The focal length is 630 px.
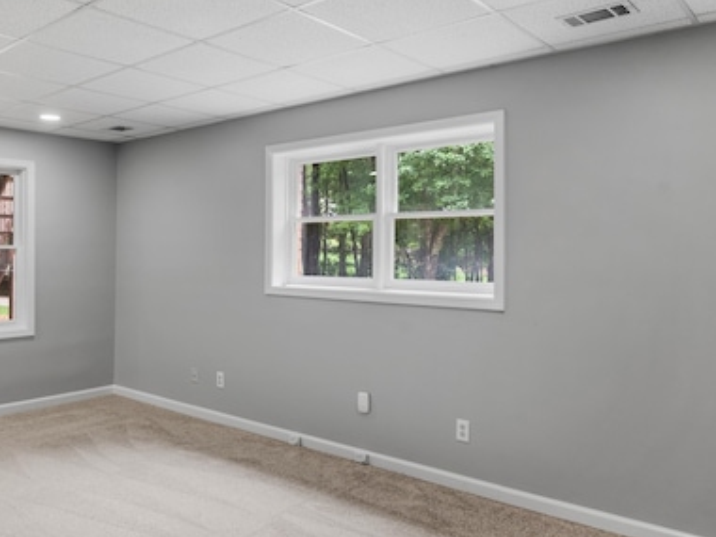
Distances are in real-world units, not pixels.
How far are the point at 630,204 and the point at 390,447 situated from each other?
6.51ft

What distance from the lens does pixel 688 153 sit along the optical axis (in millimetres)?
3156

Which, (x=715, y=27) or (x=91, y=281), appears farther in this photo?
(x=91, y=281)

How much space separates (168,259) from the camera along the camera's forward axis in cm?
536

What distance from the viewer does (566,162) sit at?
3.47 m

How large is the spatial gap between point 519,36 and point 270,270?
2354 mm

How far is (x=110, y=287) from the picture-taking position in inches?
227

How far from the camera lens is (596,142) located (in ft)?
11.1

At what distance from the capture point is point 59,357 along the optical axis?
5359mm

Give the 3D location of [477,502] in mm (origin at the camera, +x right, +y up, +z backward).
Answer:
(640, -1288, -3604)

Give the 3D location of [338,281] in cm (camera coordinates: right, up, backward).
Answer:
(-16, -9, -455)

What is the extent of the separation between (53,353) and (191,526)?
2.99 meters

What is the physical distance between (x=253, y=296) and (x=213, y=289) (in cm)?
46

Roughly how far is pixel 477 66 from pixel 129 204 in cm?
349

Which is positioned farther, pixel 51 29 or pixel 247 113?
pixel 247 113

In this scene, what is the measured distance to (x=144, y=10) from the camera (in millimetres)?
2600

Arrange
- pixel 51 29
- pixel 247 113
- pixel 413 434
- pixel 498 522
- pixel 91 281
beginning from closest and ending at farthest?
pixel 51 29
pixel 498 522
pixel 413 434
pixel 247 113
pixel 91 281

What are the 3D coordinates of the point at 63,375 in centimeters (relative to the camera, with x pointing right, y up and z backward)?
(-267, -97, -539)

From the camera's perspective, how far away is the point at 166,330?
5.37 meters

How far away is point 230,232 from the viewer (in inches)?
193

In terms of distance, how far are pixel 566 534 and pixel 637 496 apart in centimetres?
39

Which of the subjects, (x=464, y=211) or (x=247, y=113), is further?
(x=247, y=113)

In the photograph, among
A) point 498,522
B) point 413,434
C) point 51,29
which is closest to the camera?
point 51,29
